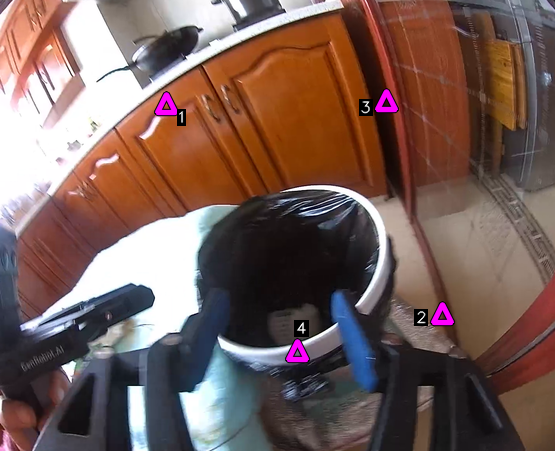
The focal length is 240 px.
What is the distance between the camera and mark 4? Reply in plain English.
6.0 inches, roughly.
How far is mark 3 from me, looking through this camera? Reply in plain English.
Its depth is about 25.9 inches.
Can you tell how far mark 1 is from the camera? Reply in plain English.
The depth is 27.3 inches.
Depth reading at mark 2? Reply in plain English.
Estimated at 20.3 inches.
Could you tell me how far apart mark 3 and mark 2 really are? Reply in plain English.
They're about 26.6 inches apart.
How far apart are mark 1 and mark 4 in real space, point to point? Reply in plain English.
My estimate is 33.2 inches.
